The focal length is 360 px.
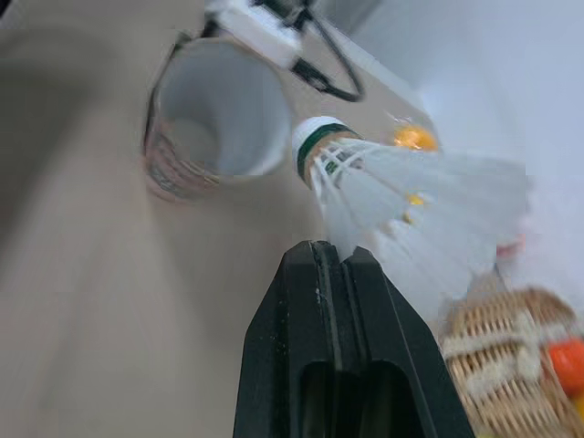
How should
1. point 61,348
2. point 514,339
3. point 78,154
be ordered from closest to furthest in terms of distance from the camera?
point 61,348 → point 78,154 → point 514,339

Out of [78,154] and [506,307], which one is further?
[506,307]

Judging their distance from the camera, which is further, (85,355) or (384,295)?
(85,355)

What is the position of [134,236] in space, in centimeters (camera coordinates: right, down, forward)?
(-11.0, 1.2, 24.6)

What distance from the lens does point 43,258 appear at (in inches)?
8.03

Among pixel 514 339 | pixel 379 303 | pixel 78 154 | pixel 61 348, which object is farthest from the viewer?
pixel 514 339

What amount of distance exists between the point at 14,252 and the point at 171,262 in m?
0.09

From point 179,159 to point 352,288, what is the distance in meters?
0.16

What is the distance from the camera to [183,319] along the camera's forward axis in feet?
0.78

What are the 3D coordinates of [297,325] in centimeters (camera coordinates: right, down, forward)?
(0.1, 1.8, 6.1)

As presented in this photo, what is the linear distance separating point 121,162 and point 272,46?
149 millimetres

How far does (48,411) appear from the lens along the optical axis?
17.2cm

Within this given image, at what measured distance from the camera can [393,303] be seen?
6.8 centimetres

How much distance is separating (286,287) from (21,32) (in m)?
0.33

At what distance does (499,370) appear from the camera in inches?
13.94

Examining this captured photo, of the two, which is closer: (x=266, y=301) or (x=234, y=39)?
(x=266, y=301)

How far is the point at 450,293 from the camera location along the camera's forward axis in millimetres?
122

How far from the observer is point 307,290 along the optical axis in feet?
0.22

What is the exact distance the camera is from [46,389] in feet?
0.58

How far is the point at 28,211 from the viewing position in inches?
8.34

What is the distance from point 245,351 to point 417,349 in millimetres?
30

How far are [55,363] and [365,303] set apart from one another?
189 mm

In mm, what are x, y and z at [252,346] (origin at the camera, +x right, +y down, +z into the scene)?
(-7, 22, 62)
